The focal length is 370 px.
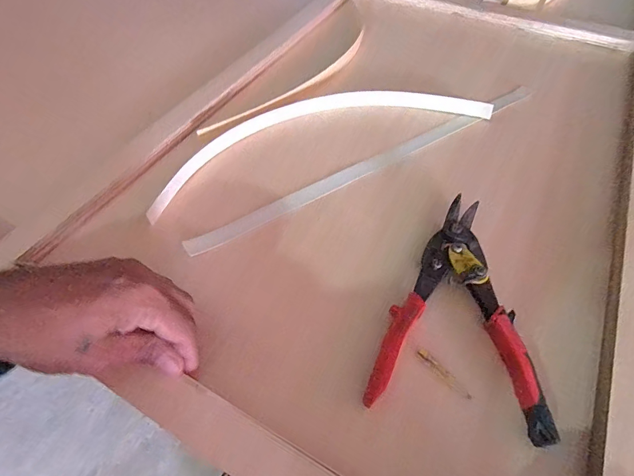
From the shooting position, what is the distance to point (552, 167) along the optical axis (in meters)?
0.47

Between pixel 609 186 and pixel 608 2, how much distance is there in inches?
20.13

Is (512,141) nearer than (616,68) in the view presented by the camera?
Yes

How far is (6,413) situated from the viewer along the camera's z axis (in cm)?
138.0

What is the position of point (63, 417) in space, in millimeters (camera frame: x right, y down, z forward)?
(-950, 673, 1391)

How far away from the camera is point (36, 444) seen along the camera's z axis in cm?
133.6

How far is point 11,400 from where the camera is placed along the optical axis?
1.40 metres

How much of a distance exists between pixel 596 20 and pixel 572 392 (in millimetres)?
733

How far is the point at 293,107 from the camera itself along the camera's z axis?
0.50 metres

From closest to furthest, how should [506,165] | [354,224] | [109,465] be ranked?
[354,224]
[506,165]
[109,465]

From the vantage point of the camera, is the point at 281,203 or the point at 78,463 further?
the point at 78,463

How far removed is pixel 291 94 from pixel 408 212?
252 millimetres

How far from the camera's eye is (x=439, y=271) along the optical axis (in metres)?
0.35

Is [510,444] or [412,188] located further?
[412,188]

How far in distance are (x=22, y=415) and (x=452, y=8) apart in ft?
6.15

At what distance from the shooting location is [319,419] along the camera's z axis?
0.975 feet

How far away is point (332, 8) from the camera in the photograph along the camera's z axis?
72.7 cm

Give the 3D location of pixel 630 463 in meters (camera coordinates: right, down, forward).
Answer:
(0.219, 0.157, 0.259)

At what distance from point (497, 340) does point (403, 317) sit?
0.267 ft

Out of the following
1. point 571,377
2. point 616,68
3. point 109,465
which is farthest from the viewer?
point 109,465

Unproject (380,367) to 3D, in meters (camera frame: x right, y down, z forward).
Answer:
(0.053, 0.108, 0.308)

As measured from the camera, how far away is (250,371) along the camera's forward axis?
320 mm

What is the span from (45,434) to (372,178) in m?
1.61
